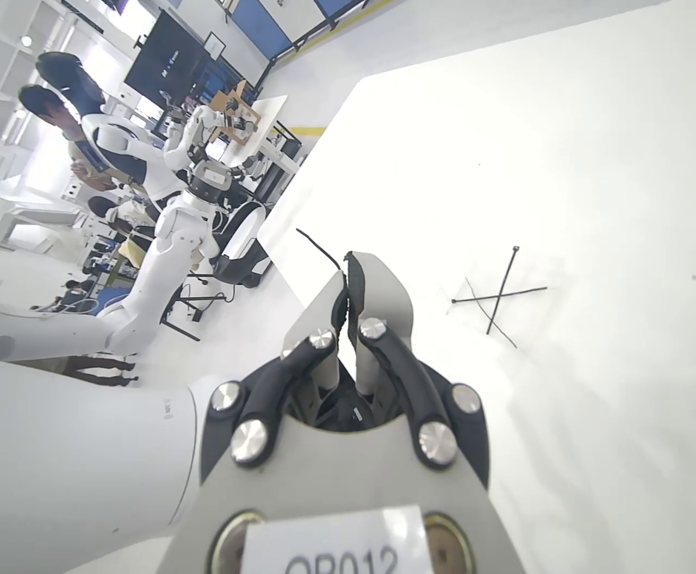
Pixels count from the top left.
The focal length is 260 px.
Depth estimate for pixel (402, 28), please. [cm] 199.9
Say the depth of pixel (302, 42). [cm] 355.4
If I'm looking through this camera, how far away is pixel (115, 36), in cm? 352.1
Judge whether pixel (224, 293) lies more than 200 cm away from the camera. Yes.
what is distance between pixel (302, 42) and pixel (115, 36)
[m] 2.783
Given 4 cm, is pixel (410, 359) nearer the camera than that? No.
